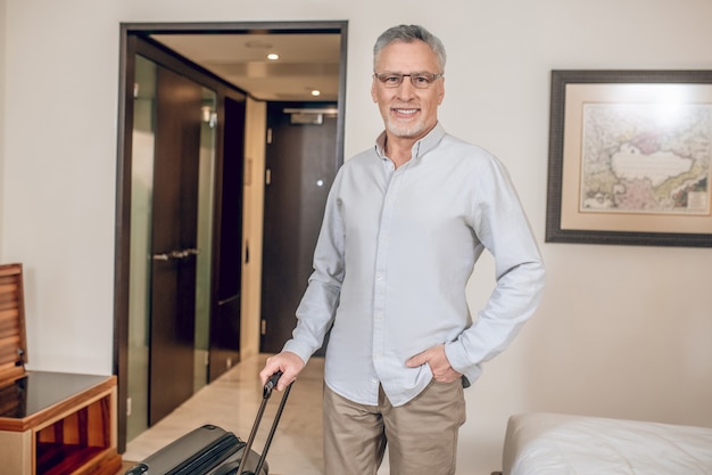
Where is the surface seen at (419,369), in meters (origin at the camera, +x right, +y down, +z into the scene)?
(0.15, 0.32, 1.61)

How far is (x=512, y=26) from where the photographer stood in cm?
289

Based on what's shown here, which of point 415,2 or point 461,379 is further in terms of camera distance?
point 415,2

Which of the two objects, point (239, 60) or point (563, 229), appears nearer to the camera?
point (563, 229)

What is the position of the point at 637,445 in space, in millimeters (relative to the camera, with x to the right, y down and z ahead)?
(783, 579, 1857)

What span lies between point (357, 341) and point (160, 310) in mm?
2474

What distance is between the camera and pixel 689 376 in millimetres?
2863

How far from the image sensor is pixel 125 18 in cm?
314

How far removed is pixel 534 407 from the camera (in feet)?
9.65

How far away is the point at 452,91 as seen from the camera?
291cm

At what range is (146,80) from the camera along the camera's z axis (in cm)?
352

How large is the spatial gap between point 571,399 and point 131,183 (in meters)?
2.29

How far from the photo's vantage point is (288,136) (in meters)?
5.73

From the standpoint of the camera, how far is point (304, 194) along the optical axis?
18.8 ft

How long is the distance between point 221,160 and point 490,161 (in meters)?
3.42

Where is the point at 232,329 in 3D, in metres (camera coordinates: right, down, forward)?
(-0.98, 0.73, 5.30)

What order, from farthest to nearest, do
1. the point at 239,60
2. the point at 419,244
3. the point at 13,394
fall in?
the point at 239,60, the point at 13,394, the point at 419,244

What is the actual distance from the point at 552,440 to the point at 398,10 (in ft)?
6.33

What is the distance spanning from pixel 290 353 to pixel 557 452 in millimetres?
774

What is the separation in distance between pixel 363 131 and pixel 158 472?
1852 millimetres

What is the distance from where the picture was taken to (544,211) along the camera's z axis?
2906 millimetres

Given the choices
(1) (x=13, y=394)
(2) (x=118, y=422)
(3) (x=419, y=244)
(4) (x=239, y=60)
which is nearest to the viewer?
(3) (x=419, y=244)

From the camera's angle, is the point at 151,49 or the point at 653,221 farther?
the point at 151,49
